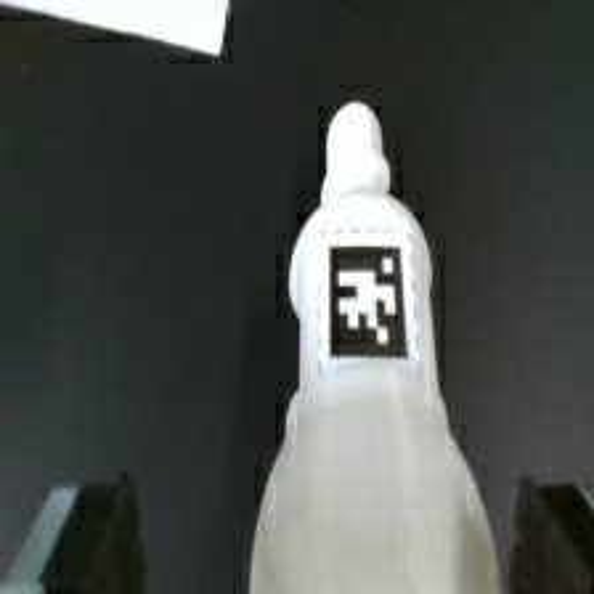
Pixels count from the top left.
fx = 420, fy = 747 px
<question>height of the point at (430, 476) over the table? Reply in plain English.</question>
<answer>Relative to the table, the height of the point at (430, 476) is 5.6 centimetres.</answer>
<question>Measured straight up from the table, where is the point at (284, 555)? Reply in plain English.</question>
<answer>Measured up from the table, the point at (284, 555) is at 5.3 centimetres.</answer>
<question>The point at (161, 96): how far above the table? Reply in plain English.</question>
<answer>The point at (161, 96) is 0.0 centimetres above the table.</answer>
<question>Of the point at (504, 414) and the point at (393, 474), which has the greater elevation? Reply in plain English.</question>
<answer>Of the point at (504, 414) and the point at (393, 474), the point at (393, 474) is higher.</answer>
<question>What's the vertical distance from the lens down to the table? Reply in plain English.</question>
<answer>The lens's height over the table is 14.4 centimetres.</answer>
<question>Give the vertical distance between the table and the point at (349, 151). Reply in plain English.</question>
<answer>The point at (349, 151) is 3.0 centimetres above the table.</answer>
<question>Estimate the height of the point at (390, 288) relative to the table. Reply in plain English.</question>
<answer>Relative to the table, the height of the point at (390, 288) is 4.5 centimetres.</answer>
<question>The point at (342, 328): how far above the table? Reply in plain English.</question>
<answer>Relative to the table, the height of the point at (342, 328) is 4.6 centimetres.</answer>
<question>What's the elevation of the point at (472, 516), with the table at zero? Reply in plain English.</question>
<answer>Measured up from the table, the point at (472, 516) is at 5.3 centimetres.</answer>
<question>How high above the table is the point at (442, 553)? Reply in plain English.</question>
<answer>Measured up from the table, the point at (442, 553) is at 5.9 centimetres.</answer>
